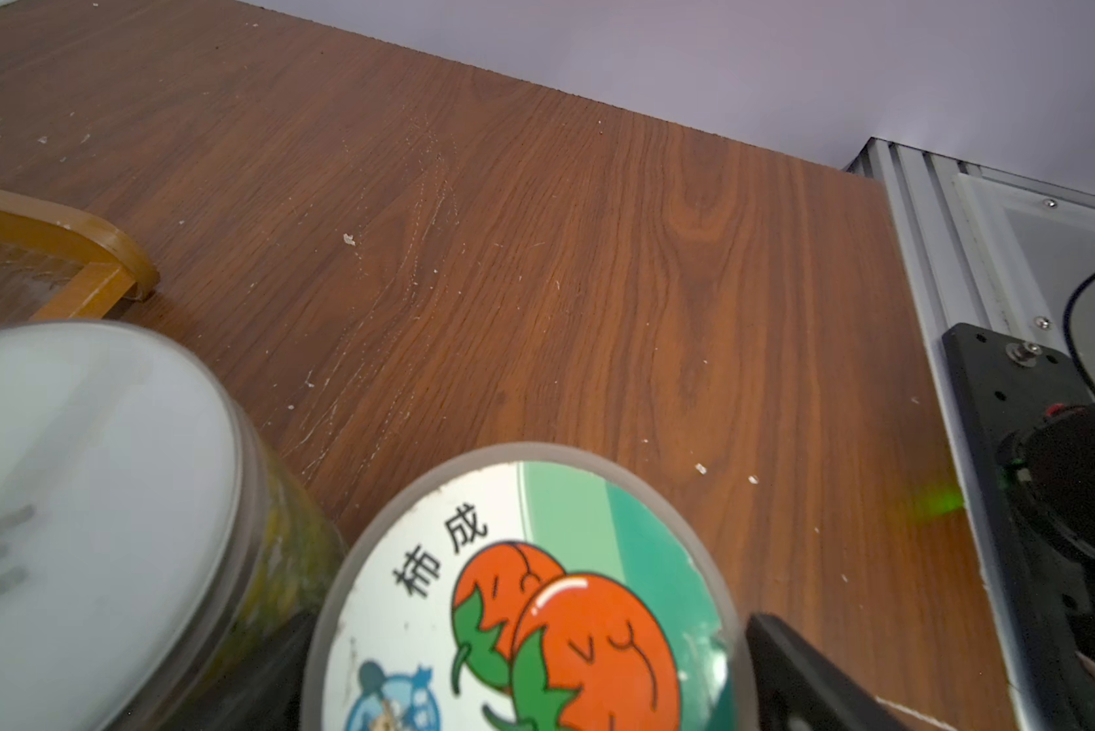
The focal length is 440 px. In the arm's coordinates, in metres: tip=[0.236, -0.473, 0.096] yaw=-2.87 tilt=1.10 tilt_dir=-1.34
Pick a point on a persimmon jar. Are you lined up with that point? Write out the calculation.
Persimmon jar: at (528, 599)
Spot straight below the gripper: (531, 621)
Offset right in the image ≈ -0.003 m
Offset up in the image ≈ 0.000 m
Image right, in the arm's axes = (cos(yaw), sin(yaw)) = (cos(-2.87), sin(-2.87)) = (-0.963, -0.268)
Image up, in the arm's axes = (-sin(yaw), cos(yaw)) = (0.268, -0.963)
Move = offset right · image right + offset up · image up = -0.003 · (-0.963, -0.268) + 0.000 · (0.268, -0.963) = (0.003, 0.001) m
Target = tip + move = (0.236, -0.473) + (0.003, 0.001) = (0.239, -0.472) m
Distance to move = √(0.003² + 0.001²) = 0.003 m
Lined up (within 0.02 m)? 0.003 < 0.02, so yes
